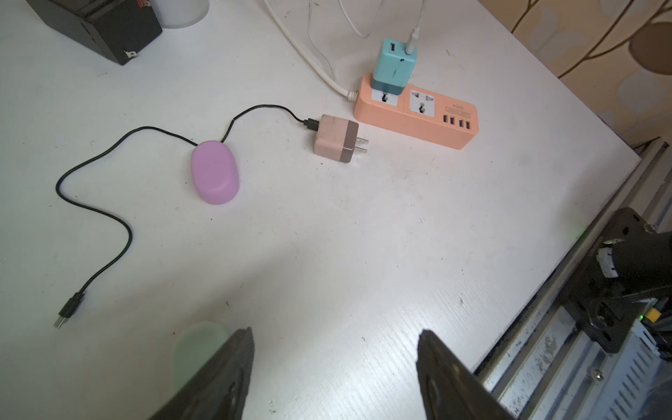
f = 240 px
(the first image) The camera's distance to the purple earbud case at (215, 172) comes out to 222 millimetres.
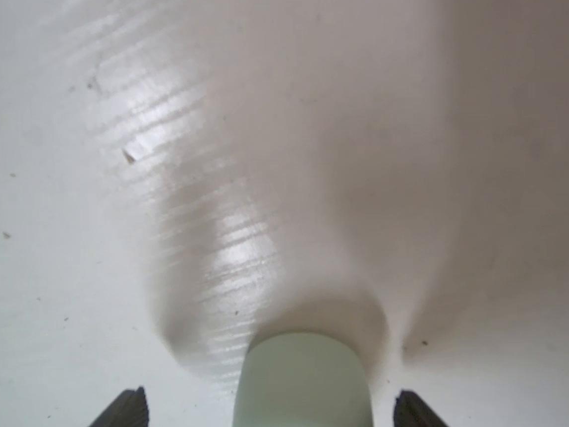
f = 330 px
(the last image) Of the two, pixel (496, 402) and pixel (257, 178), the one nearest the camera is pixel (257, 178).
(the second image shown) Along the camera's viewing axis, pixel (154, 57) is 64 millimetres out.
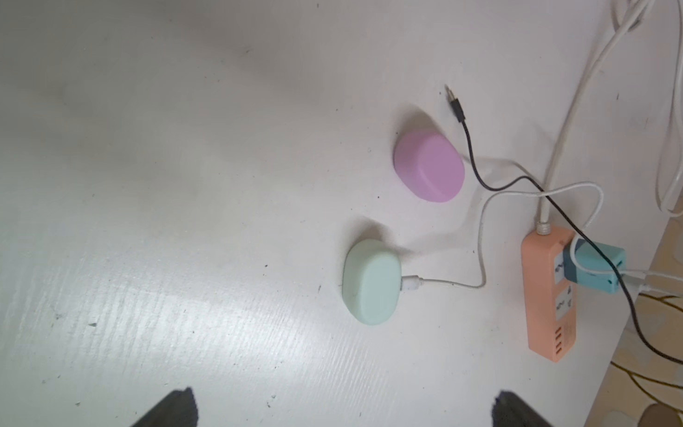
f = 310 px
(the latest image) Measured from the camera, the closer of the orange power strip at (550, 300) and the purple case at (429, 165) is the purple case.
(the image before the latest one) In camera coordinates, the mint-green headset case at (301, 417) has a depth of 84 millimetres.
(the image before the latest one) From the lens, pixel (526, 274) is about 89 millimetres away.
